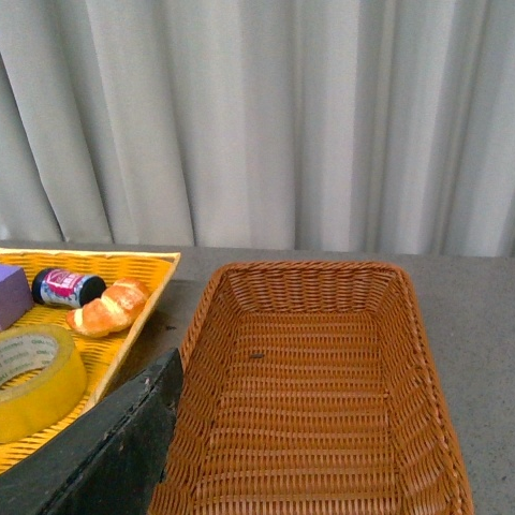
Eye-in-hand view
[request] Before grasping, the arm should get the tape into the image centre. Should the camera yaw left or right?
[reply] Left
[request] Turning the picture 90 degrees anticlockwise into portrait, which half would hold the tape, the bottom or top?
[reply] Bottom
